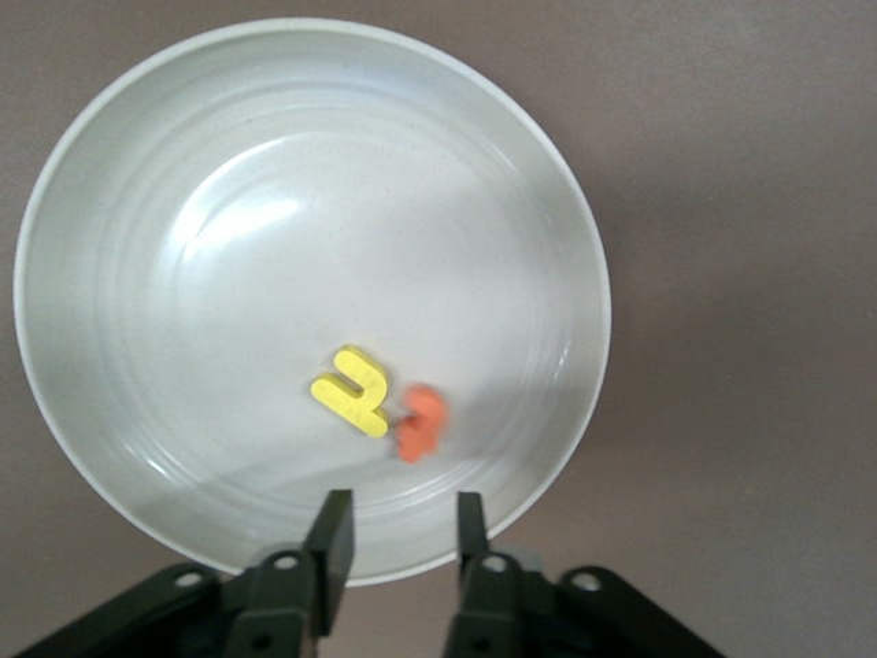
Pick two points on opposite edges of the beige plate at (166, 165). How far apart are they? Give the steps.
Real span ≈ 19.5 cm
Edges: (16, 266), (609, 333)
Apparent span = √((609 - 16)² + (333 - 266)²) = 597 px
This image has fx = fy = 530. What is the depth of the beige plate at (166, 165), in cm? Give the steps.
Depth = focal length × real span / apparent span = 530 × 19.5 / 597 = 17.3 cm
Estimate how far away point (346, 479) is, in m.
0.215
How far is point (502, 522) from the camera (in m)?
0.205
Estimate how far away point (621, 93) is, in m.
0.190
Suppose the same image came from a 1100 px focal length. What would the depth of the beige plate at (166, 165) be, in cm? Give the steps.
Depth = focal length × real span / apparent span = 1100 × 19.5 / 597 = 35.9 cm
